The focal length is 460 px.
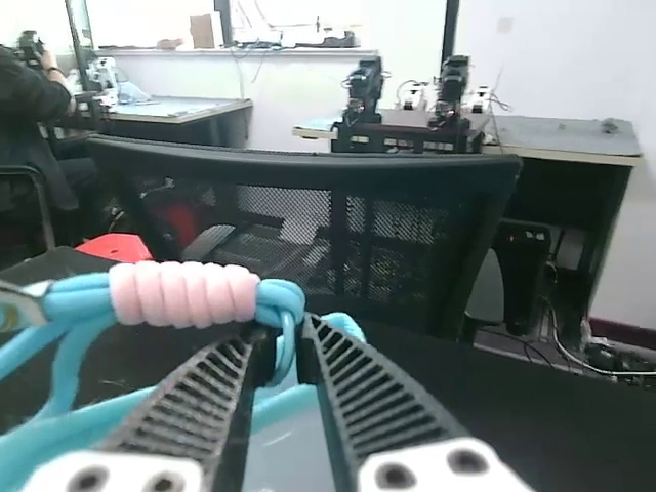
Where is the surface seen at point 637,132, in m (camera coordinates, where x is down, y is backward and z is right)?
(-0.316, -1.368, 0.926)

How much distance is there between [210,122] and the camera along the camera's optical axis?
2028 millimetres

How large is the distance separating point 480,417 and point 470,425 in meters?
0.013

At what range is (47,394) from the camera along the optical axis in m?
0.436

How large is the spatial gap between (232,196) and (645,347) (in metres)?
1.415

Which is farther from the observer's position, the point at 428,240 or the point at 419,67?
the point at 419,67

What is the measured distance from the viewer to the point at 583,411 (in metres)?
0.406

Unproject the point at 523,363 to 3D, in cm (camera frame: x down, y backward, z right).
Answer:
(12.2, -46.1, 19.9)

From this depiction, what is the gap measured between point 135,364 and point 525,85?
58.84 inches

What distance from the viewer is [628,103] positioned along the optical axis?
141.3 centimetres

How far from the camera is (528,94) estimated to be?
1530mm

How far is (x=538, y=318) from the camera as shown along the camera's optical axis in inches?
59.95

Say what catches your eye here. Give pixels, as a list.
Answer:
- light blue cord [279,309]

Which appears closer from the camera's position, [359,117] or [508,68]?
[359,117]

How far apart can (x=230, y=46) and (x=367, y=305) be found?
73.44 inches

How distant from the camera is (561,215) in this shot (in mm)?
1466

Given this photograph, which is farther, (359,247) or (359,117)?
(359,117)

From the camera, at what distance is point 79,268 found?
659mm
